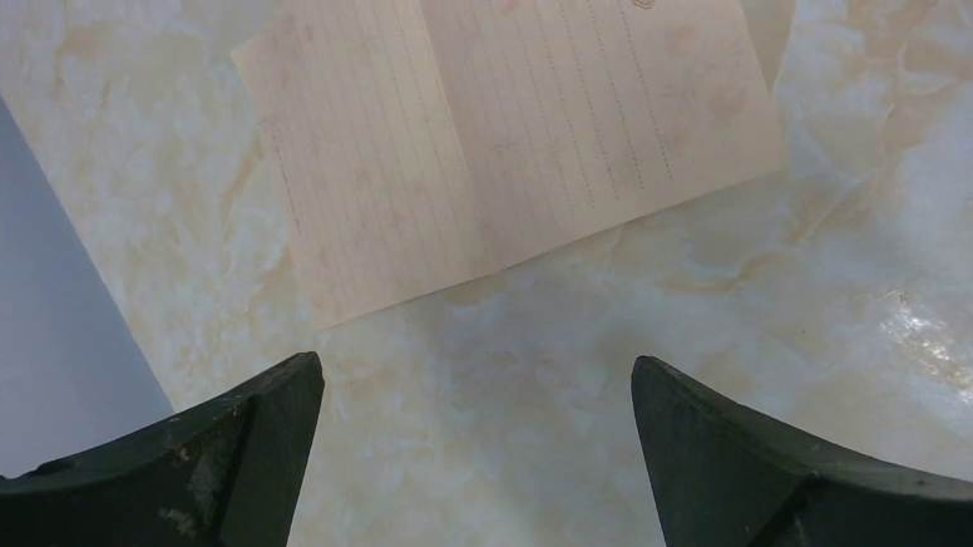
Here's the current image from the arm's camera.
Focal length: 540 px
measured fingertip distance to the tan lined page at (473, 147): 0.093 m
